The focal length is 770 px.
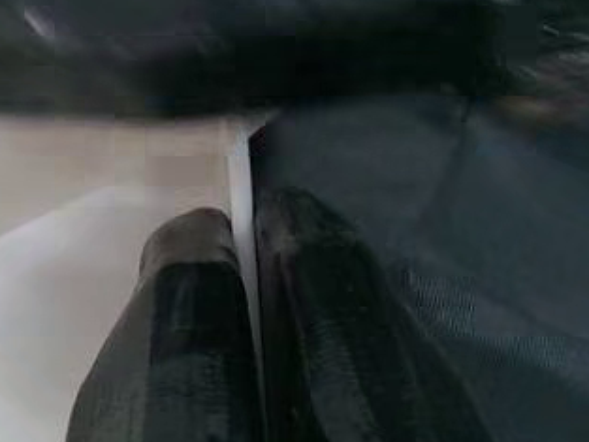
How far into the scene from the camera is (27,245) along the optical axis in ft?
0.547

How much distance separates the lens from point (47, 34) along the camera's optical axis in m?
0.075

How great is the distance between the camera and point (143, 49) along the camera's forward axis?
0.243 feet

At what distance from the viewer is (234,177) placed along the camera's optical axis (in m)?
0.097

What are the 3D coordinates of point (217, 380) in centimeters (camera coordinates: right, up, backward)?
(-0.6, -1.3, -6.3)

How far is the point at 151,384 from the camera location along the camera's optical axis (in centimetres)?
6.2

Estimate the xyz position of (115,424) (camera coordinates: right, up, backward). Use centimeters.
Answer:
(-1.4, -1.6, -6.1)

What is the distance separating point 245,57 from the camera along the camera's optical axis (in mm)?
75

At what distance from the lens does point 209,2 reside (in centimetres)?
7.3

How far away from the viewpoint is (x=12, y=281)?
0.539 ft

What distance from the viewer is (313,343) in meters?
0.066

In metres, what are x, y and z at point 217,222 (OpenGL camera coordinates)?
(-0.009, 0.000, -0.090)
